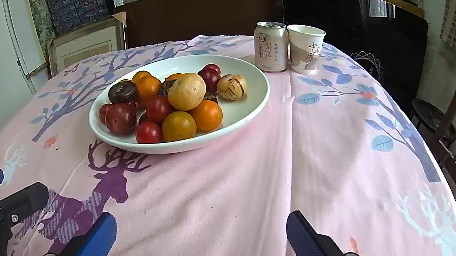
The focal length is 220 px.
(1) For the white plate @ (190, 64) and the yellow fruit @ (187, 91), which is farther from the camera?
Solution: The white plate
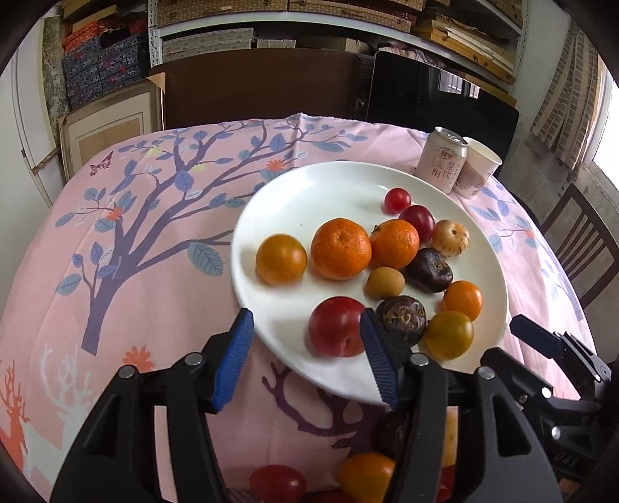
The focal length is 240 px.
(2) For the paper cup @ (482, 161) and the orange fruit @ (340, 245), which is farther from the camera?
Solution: The paper cup
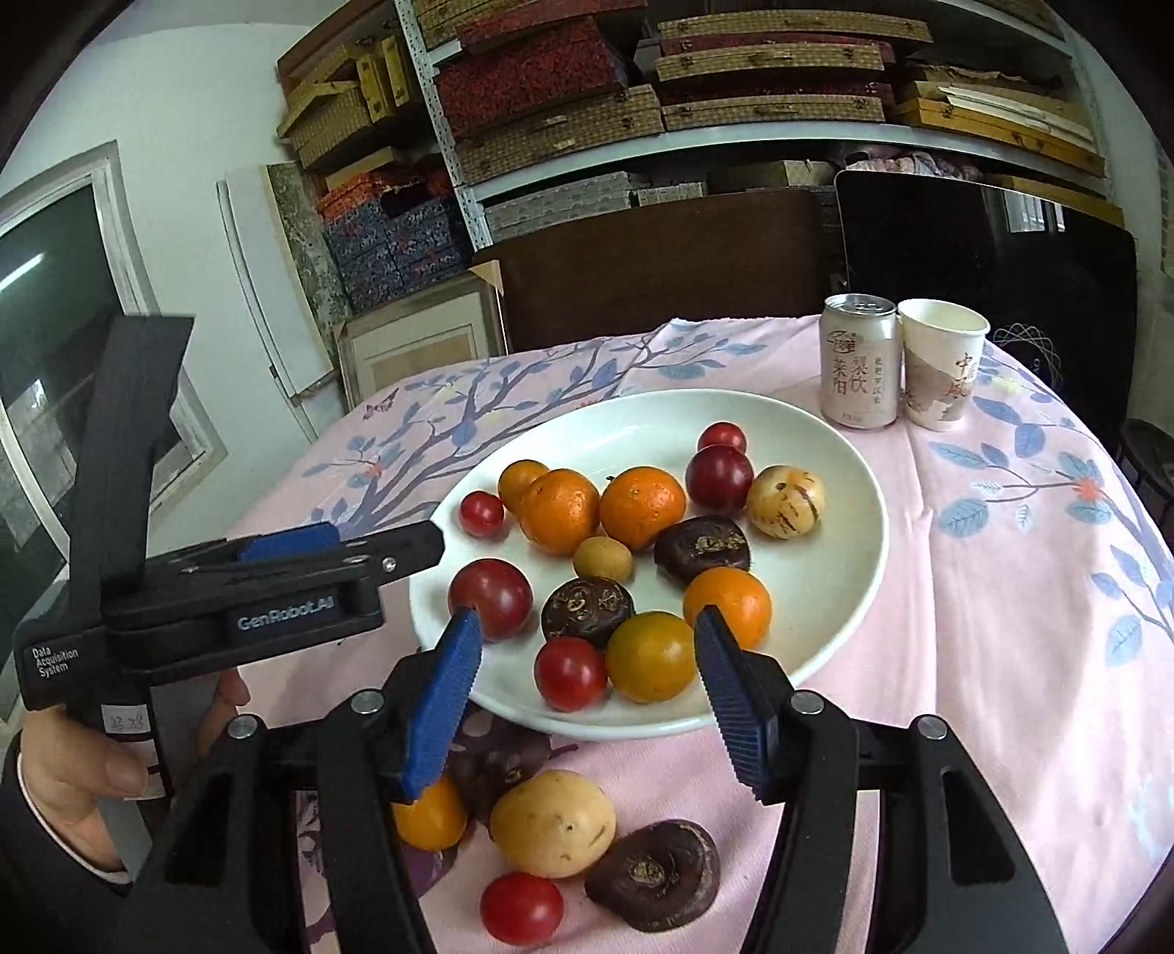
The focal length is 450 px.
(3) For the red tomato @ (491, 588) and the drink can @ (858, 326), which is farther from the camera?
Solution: The drink can
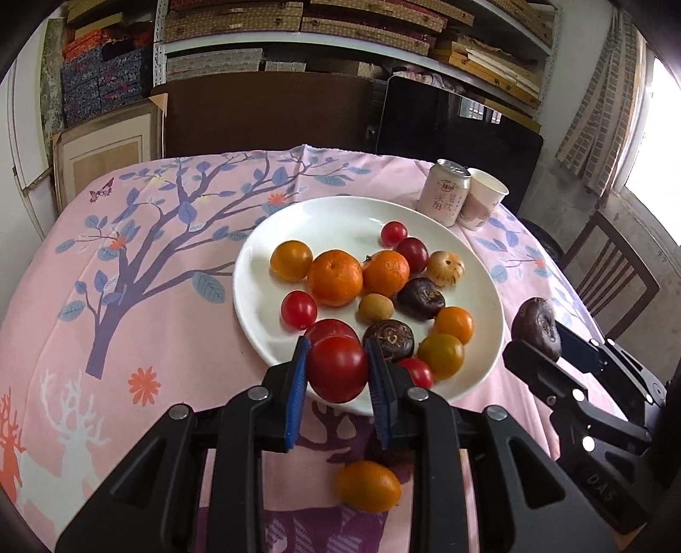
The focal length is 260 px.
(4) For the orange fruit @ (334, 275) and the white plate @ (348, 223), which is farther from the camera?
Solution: The white plate
